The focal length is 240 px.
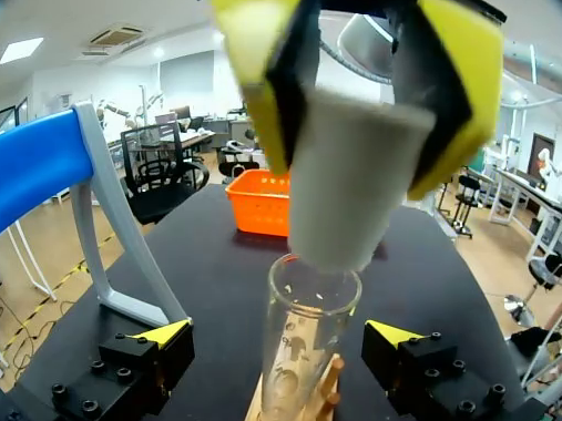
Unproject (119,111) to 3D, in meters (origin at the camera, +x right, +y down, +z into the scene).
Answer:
(-1.733, -1.148, 1.956)

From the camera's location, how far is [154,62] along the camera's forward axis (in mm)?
4527

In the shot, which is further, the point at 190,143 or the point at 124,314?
the point at 190,143

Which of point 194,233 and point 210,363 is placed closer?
point 210,363

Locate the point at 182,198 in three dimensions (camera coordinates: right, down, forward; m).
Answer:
(-0.616, -0.084, 1.388)

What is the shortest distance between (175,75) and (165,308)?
6329mm

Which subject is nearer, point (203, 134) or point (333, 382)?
point (333, 382)

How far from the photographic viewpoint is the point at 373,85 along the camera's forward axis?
4.233m

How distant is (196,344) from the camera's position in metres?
0.232

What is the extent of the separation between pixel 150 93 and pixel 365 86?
16.850 ft

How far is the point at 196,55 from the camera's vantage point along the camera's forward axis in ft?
14.979

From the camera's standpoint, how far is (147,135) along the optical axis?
1.449m

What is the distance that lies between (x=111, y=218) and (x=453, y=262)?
1.882 feet

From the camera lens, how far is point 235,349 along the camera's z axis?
0.231m

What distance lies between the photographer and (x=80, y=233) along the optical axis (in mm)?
200

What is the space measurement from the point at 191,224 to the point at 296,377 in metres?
0.447

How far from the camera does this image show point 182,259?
0.376 m
